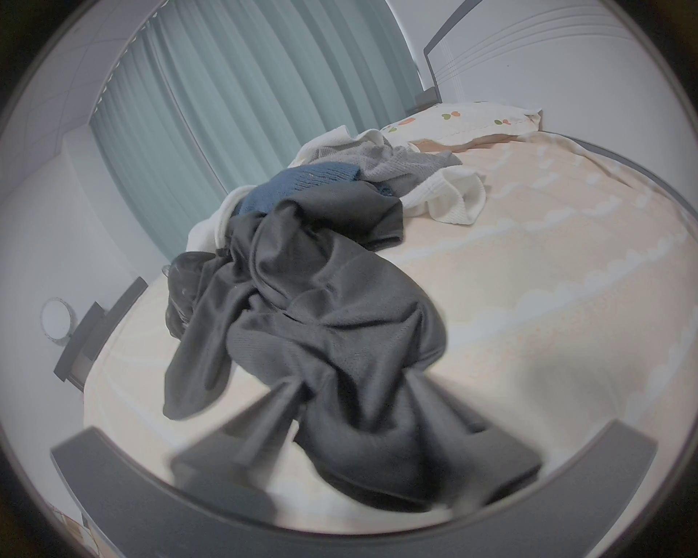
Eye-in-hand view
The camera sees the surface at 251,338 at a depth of 0.123 meters.
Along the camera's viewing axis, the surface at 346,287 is 0.124 meters out.
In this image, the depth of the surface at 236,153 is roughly 1.192 meters.
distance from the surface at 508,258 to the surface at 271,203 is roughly 0.241 meters
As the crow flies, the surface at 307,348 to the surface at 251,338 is 0.049 meters.
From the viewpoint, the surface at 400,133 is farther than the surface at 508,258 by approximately 0.265 meters.
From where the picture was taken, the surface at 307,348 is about 0.105 meters away.
